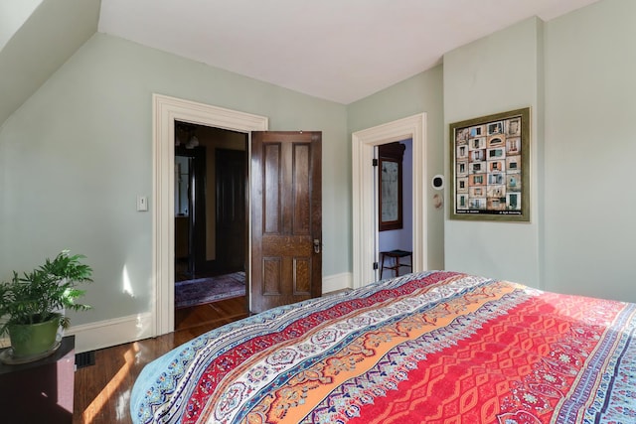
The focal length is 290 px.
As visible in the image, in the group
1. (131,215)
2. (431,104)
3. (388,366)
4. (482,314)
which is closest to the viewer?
(388,366)

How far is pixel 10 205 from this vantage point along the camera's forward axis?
2.04 m

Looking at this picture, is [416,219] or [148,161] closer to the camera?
[148,161]

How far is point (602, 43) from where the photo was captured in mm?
2008

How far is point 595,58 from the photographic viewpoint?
2.04m

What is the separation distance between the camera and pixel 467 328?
105cm

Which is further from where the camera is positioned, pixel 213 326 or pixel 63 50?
pixel 213 326

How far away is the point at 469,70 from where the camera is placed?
8.33 feet

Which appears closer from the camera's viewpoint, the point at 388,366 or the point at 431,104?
the point at 388,366

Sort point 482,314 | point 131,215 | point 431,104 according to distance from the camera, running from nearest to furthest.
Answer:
point 482,314 → point 131,215 → point 431,104

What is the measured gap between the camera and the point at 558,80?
2.20 m

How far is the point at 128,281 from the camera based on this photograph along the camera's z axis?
247 centimetres

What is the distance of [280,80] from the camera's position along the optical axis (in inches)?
128

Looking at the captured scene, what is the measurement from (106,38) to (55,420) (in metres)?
2.63

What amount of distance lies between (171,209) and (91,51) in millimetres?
1377

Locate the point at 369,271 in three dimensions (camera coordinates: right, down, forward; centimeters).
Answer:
(68, 80, 388)

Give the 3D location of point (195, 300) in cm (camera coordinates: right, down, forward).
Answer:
(-151, 109, 358)

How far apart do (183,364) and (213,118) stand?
2487 millimetres

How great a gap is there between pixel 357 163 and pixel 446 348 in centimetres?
315

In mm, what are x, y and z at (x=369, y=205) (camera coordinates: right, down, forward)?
(682, -93, 3863)

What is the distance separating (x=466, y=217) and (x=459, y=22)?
5.17 ft

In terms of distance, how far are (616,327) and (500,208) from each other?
143 centimetres

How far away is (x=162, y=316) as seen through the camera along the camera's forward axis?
8.63 ft
